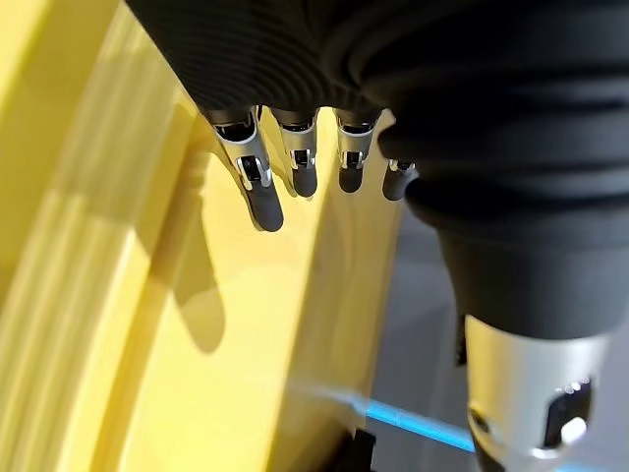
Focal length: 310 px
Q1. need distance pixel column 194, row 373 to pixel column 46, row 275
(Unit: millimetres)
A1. 66 millimetres

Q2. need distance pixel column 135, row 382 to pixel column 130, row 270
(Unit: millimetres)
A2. 41 millimetres

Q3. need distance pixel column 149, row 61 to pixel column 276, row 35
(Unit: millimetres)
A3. 77 millimetres

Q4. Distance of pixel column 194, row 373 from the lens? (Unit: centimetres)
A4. 13.4 centimetres

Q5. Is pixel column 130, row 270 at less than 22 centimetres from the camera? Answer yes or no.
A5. yes

